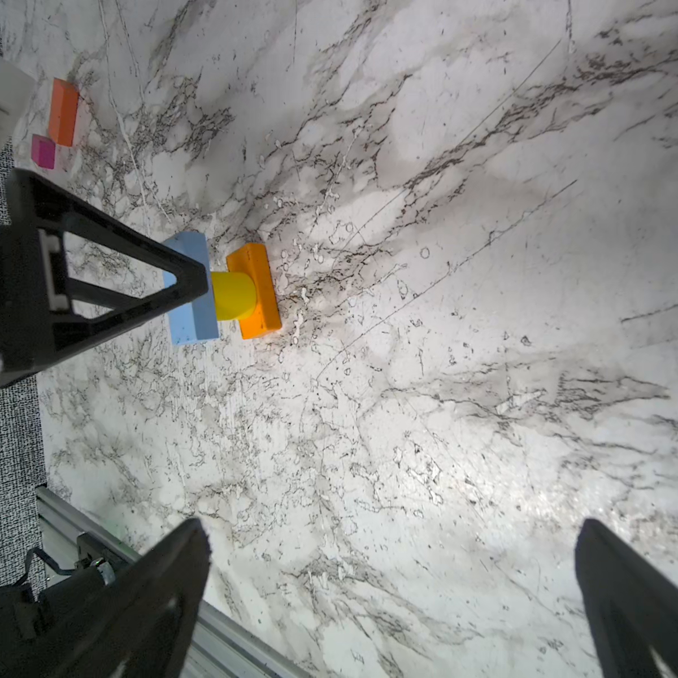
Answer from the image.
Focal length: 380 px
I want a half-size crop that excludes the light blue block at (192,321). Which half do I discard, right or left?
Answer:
left
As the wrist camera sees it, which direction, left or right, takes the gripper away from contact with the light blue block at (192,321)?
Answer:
right
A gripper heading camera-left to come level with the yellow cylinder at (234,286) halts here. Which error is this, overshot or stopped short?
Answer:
stopped short
